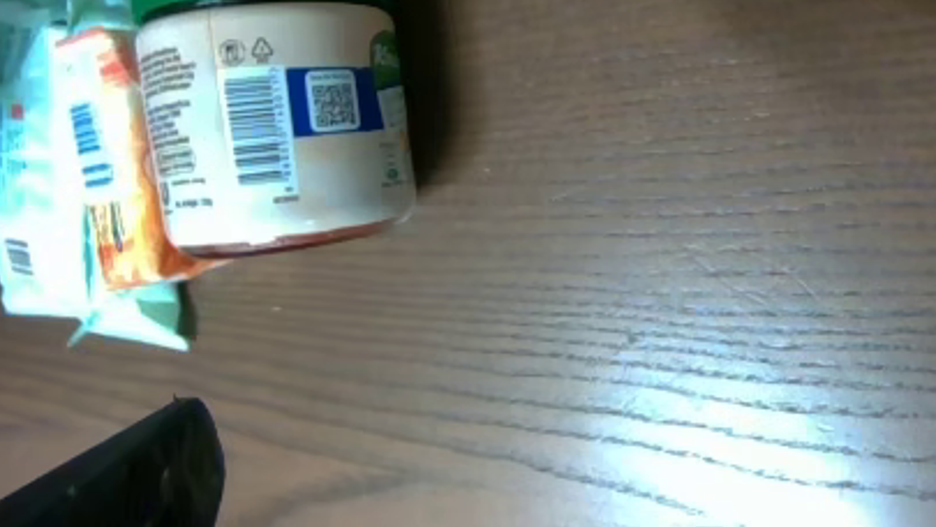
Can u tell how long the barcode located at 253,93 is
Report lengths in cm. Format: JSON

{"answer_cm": 2.6}

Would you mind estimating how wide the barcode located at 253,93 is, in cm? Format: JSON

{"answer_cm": 1.3}

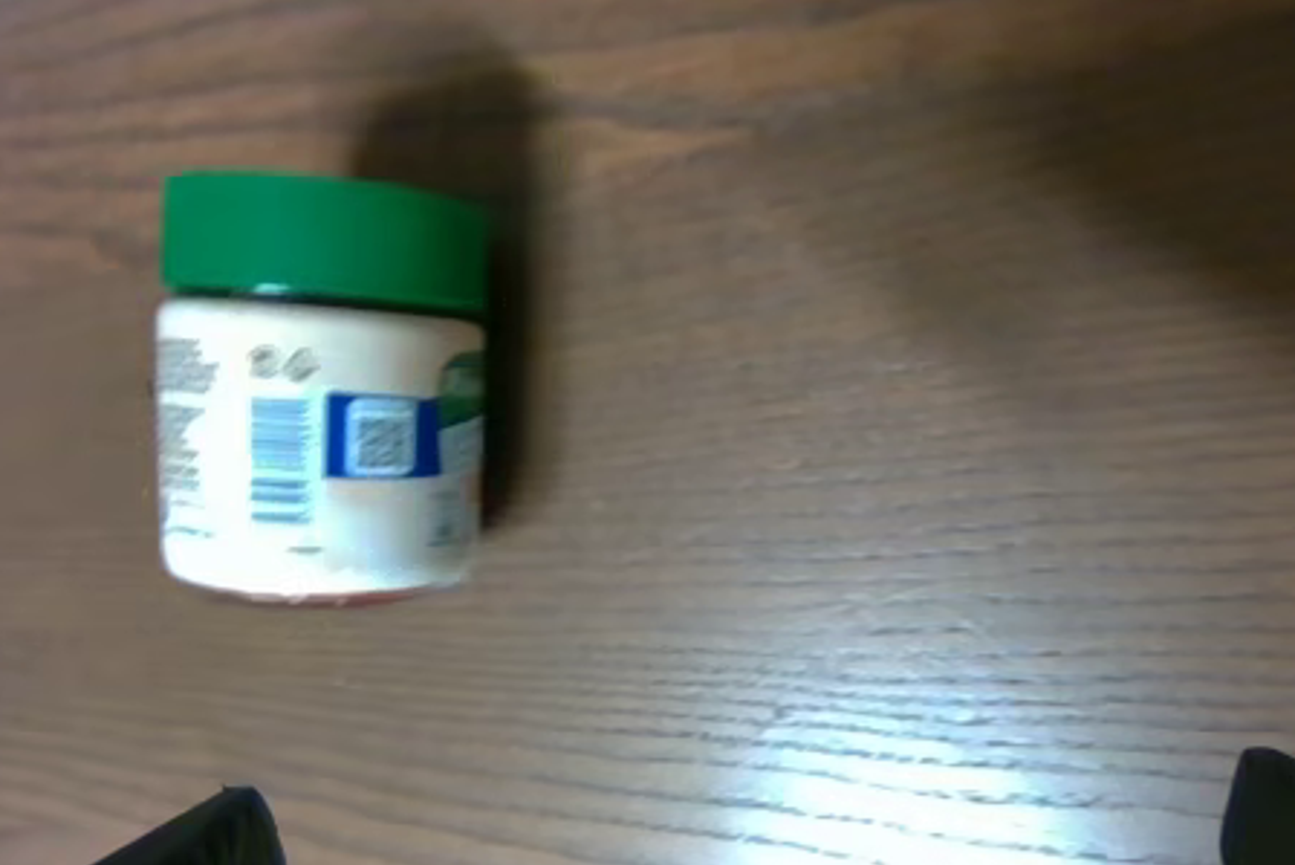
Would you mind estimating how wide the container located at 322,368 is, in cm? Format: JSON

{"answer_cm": 6.3}

